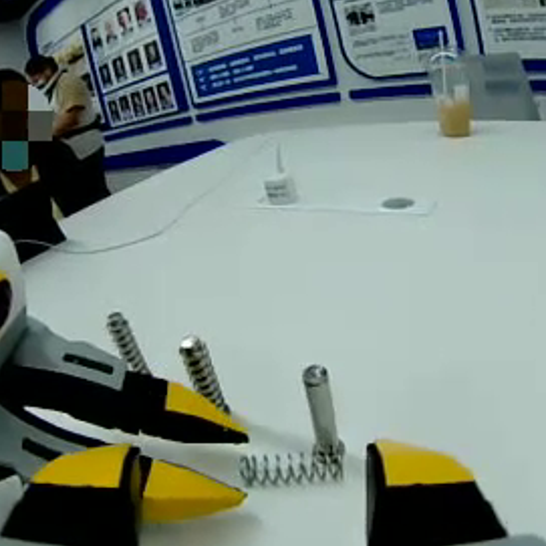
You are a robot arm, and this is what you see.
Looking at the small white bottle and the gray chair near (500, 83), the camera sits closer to the small white bottle.
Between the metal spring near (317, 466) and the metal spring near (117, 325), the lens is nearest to the metal spring near (317, 466).
